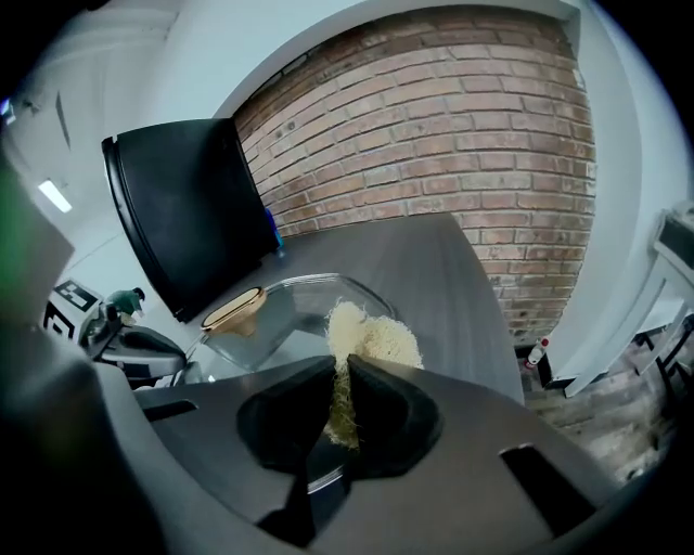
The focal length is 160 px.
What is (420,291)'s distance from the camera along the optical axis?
0.636 feet

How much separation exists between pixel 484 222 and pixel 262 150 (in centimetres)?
90.9

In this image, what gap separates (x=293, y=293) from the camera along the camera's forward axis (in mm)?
280

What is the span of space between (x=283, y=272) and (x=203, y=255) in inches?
8.53

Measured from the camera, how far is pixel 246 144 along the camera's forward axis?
0.589 metres

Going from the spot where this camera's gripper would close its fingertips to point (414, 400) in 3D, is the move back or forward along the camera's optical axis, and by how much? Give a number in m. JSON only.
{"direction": "back", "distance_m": 0.056}

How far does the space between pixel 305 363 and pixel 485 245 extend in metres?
0.624

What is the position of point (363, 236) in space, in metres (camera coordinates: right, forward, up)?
(0.051, 0.445, 0.103)

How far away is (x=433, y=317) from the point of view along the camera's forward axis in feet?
0.506

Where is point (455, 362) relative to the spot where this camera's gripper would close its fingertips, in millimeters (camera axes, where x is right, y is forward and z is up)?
(96, 1, -19)

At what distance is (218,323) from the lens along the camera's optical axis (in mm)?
127

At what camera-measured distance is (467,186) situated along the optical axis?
0.387 metres

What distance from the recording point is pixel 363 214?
0.575 metres

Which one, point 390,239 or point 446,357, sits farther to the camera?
point 390,239

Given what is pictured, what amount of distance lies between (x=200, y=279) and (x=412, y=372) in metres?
0.472

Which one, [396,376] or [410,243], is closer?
[396,376]

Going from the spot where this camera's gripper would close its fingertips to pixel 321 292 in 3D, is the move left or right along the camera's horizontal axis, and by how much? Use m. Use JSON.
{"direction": "left", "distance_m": 0.031}

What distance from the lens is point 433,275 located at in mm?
211

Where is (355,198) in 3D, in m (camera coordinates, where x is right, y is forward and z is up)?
(0.035, 0.558, 0.270)

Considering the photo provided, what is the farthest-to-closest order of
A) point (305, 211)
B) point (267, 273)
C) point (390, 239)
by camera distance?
point (305, 211) → point (267, 273) → point (390, 239)

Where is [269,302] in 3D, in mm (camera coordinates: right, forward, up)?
(-134, 271, -51)

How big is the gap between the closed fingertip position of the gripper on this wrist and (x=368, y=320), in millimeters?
32

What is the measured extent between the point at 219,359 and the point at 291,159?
696 mm

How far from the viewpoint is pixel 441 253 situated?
256 millimetres

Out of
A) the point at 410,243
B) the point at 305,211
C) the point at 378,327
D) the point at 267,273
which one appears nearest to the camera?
the point at 378,327

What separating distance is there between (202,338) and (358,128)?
26.74 inches

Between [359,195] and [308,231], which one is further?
[308,231]
